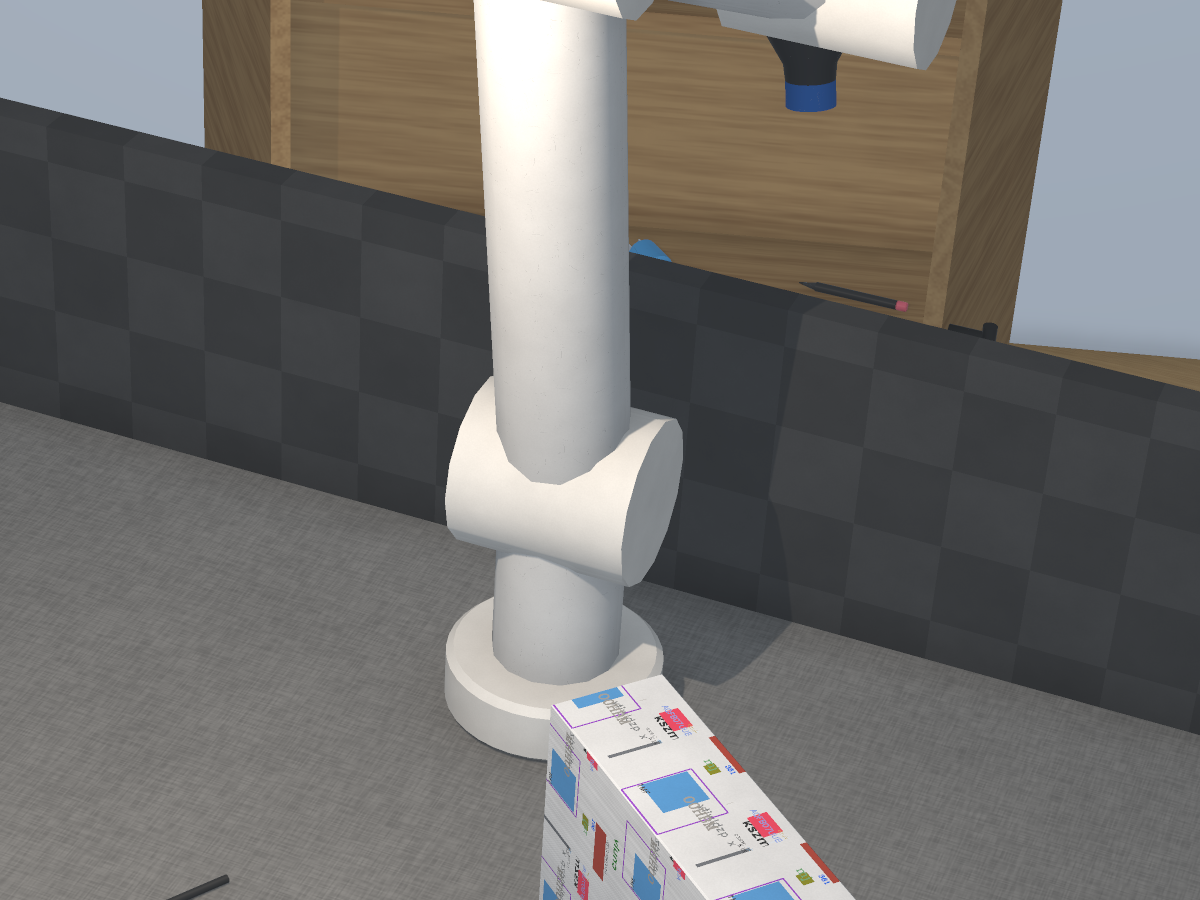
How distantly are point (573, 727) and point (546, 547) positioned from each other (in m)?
0.198

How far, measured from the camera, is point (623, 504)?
4.903ft

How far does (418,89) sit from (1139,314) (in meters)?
1.378

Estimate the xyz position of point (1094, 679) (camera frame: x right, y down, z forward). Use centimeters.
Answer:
(27.3, 12.7, 164.1)

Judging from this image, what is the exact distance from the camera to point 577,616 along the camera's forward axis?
5.112 ft

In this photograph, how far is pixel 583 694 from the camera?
5.168ft

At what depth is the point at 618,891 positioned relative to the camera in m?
1.331

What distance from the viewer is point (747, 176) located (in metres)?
2.648

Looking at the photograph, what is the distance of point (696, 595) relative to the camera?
1716mm

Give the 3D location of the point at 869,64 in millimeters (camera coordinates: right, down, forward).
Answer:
(234, -334, 2580)

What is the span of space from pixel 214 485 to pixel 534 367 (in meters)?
0.389

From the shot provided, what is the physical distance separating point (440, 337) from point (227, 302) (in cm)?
13.6

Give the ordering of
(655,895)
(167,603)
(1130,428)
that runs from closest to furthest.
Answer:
(655,895) < (1130,428) < (167,603)

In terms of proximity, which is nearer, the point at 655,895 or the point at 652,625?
the point at 655,895

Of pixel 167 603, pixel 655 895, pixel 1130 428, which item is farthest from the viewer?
pixel 167 603

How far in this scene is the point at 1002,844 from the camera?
1.547 meters

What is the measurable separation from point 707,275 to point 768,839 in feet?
1.408

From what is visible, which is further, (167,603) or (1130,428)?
(167,603)

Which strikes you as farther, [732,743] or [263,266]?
[263,266]

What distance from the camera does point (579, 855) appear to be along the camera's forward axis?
4.468ft

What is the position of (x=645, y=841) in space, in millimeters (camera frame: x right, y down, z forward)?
(20, 170, 1293)

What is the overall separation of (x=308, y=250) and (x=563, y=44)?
0.412 meters

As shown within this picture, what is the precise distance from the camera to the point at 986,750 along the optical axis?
1.611 meters
